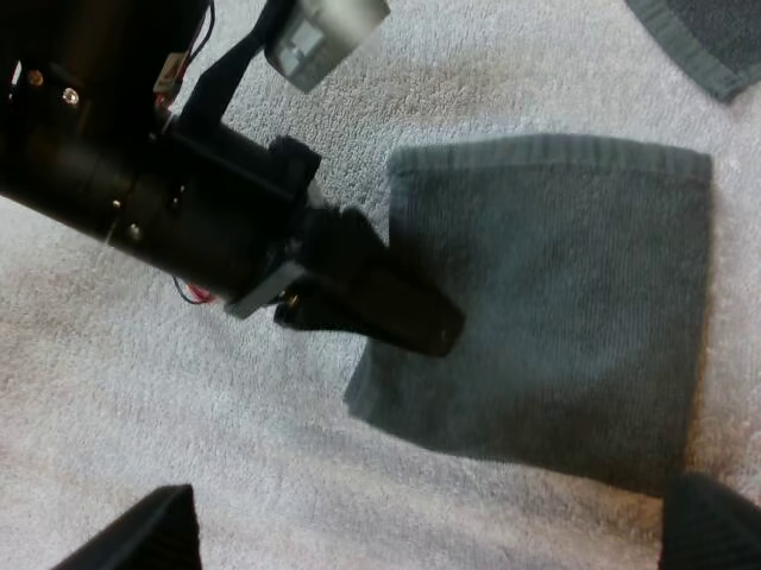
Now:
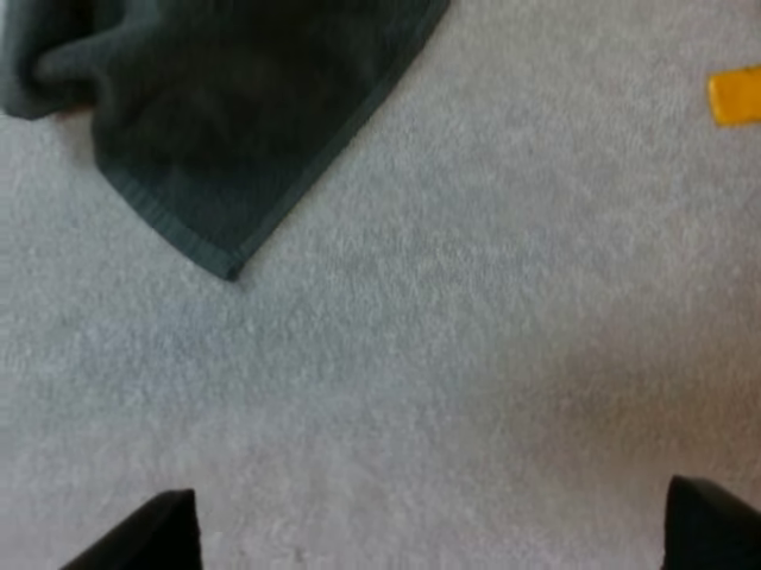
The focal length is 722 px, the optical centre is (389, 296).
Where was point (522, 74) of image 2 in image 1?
out of view
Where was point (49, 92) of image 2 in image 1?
out of view
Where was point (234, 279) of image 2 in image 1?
[730, 103]
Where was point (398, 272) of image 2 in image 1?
out of view
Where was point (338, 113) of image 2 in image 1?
out of view
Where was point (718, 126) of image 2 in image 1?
out of view
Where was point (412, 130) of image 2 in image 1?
out of view
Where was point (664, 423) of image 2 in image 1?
out of view
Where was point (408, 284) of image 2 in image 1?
out of view
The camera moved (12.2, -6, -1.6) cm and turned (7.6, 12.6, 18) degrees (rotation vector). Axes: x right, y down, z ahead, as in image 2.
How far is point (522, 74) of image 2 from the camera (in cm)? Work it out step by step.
Same point in image 1: out of view, so can't triangulate
Estimated depth ≈ 35.0 cm
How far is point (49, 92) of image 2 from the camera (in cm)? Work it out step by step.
Same point in image 1: out of view, so can't triangulate
Estimated depth ≈ 35.5 cm
